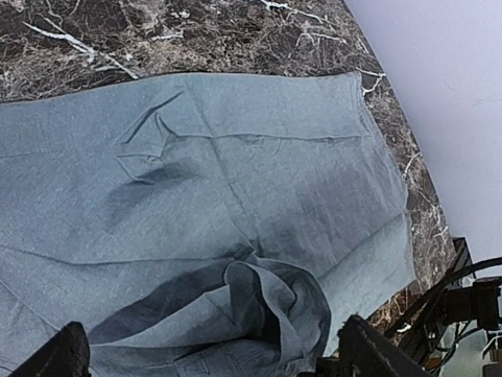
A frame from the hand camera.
Depth estimate for the grey cloth at (182, 214), please.
About 31.3 cm.
Operator check: the grey cloth at (182, 214) left or right of TCP?
Left.
